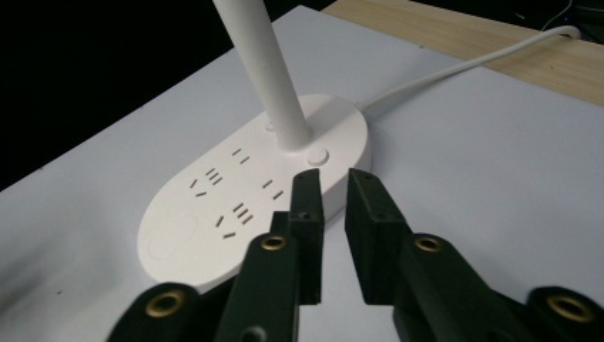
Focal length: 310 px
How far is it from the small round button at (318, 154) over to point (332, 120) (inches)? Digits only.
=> 1.4
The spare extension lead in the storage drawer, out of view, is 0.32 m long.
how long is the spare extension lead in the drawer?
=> The spare extension lead is 0.32 m long.
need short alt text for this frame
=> Gripper facing white outlet base with pole
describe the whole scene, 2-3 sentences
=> A white oval base with outlet slots, a round button and an upright pole sits on a pale surface, with a white cable running off toward a light wood strip at the back. Black gripper jaws with brass-colored fittings fill the foreground. The background beyond the table edge is mostly dark.
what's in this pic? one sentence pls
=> A black gripper points at a white oval base with power outlet slots and a white pole rising from it, on a pale tabletop.
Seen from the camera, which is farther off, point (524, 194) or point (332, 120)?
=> point (332, 120)
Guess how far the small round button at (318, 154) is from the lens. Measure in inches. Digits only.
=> 8.1
